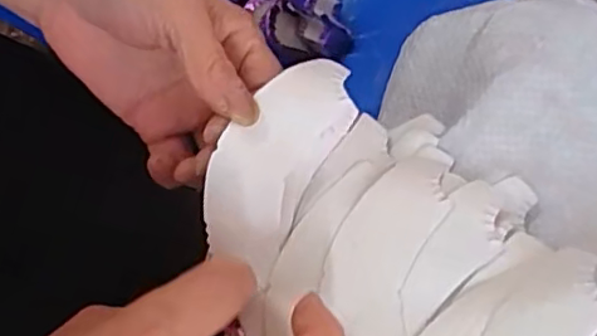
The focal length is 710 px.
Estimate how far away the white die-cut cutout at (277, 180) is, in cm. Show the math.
Opposite edges: (327, 60), (214, 254)
Physical span ≈ 9.0 cm
Span in pixels = √((327 − 214)² + (254 − 60)²) = 225 px
Depth = focal length × physical span ÷ span in pixels = 710 × 9.0 ÷ 225 = 28.4 cm
